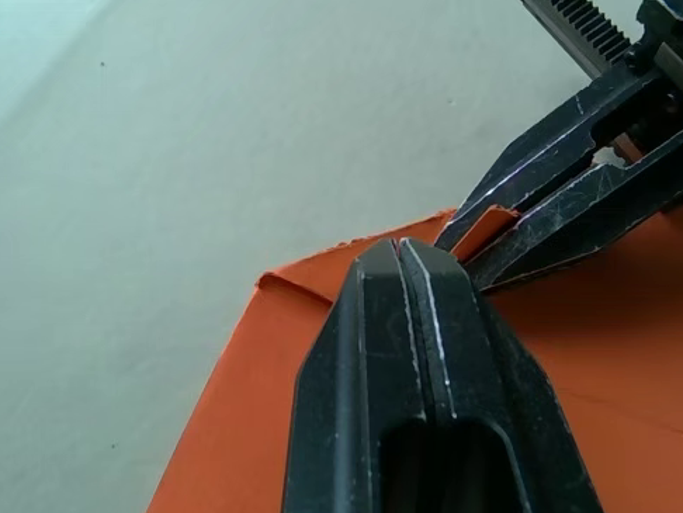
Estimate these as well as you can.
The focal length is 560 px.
**Point (61, 190) — depth (cm)?**
About 14 cm.

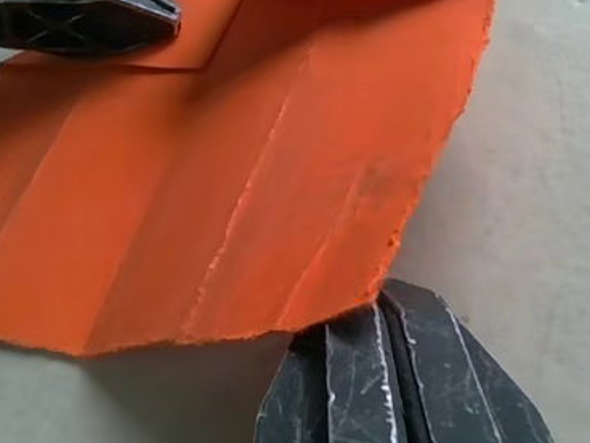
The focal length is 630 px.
**Point (284, 286) — depth (cm)?**
About 9 cm.

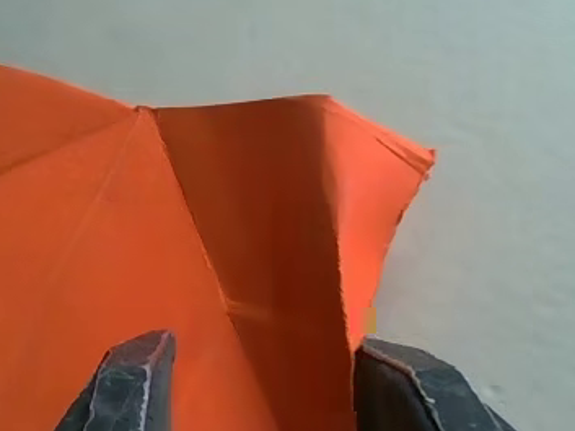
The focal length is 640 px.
**Point (12, 208) — depth (cm)?**
About 13 cm.

